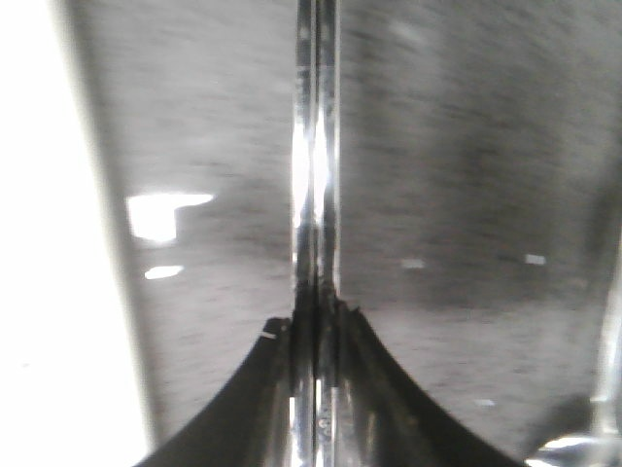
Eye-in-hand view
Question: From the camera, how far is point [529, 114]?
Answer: 14.0 cm

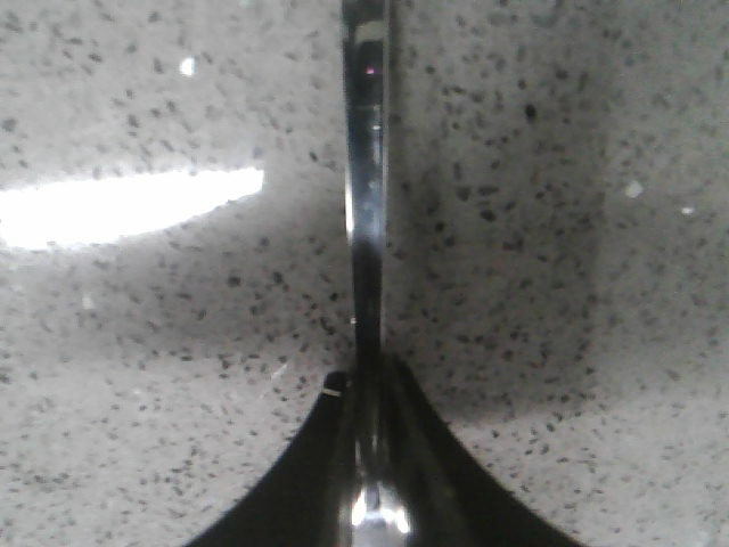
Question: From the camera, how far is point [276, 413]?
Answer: 12.7 cm

